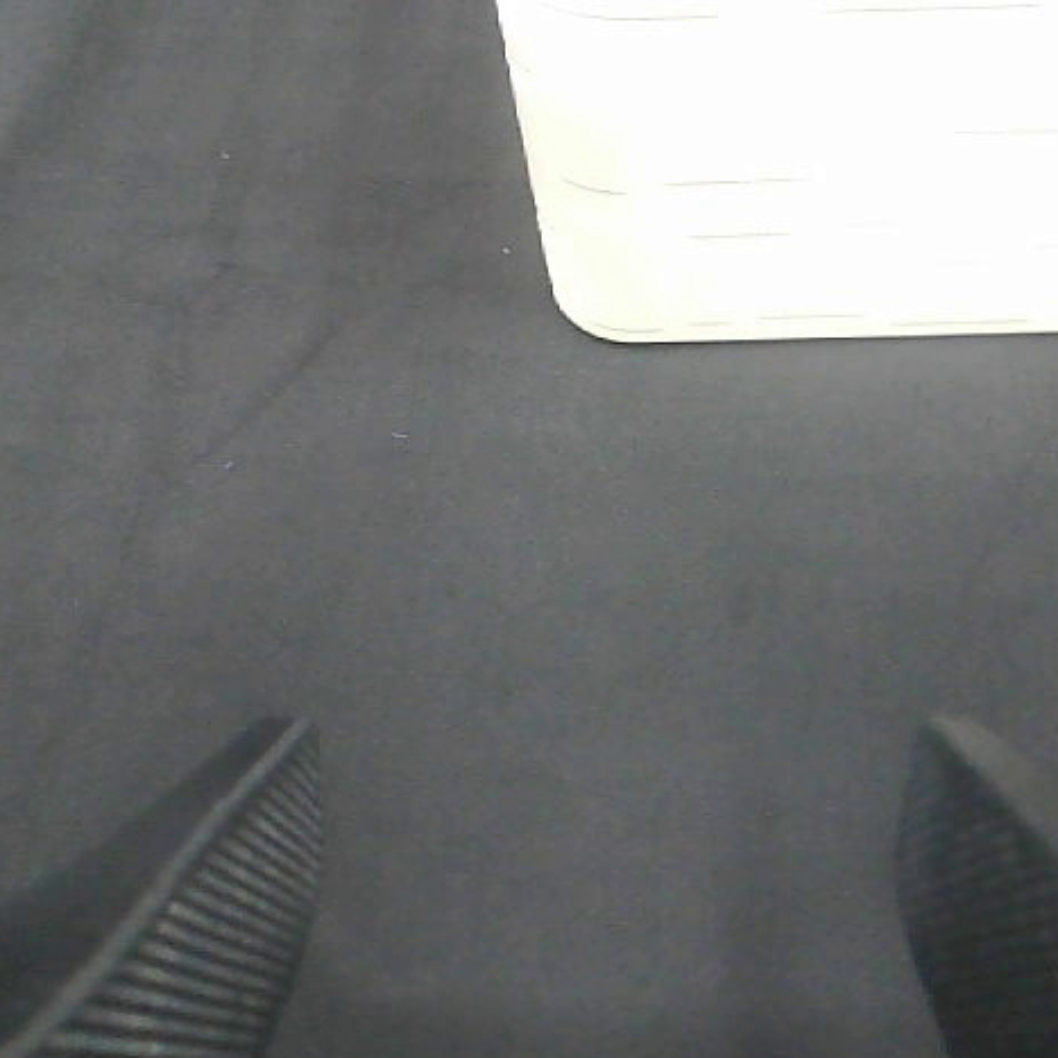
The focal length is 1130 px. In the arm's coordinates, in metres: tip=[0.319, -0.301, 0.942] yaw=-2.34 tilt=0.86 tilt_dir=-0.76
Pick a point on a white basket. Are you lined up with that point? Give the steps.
White basket: pixel (884, 159)
Spot straight below the gripper: (593, 997)
Error right in the image ≈ 0.086 m
Error up in the image ≈ 0.226 m
Image right, in the arm's axes = (cos(yaw), sin(yaw)) = (cos(-2.34), sin(-2.34)) = (-0.696, -0.718)
Image up, in the arm's axes = (-sin(yaw), cos(yaw)) = (0.718, -0.696)
Move = error right * image right + error up * image up = 0.086 * (-0.696, -0.718) + 0.226 * (0.718, -0.696) = (0.102, -0.219) m
Target = tip + move = (0.319, -0.301) + (0.102, -0.219) = (0.421, -0.520) m
Length of the move = sqrt(0.102^2 + (-0.219)^2) = 0.242 m
Lined up (within 0.02 m)? 0.242 >= 0.02, so no
